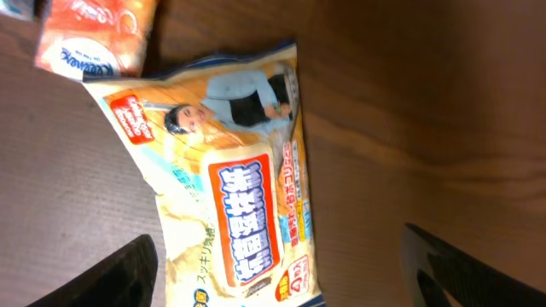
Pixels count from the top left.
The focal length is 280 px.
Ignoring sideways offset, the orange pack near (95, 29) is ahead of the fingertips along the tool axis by 9.7cm.
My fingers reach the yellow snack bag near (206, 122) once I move 3.8cm to the left, 2.0cm up and 8.1cm forward.
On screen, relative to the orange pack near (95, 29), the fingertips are lower.
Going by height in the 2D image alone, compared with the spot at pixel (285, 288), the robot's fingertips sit higher.
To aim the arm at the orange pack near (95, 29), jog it 9.9cm to the left and 7.0cm up.
